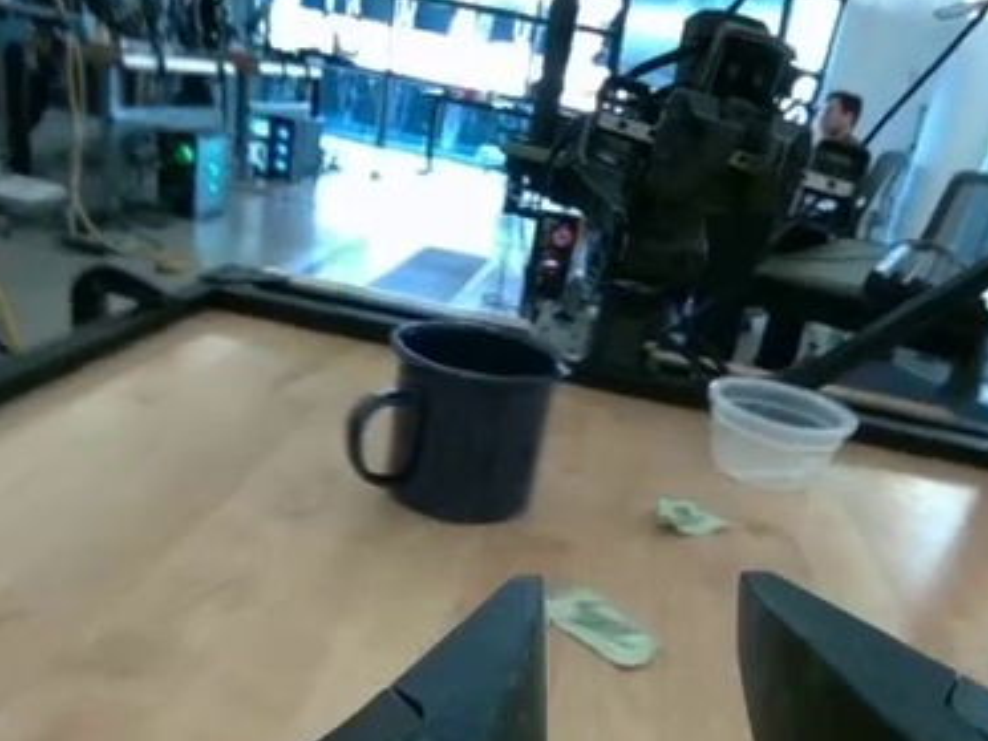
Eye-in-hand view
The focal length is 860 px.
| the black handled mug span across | 100 mm |
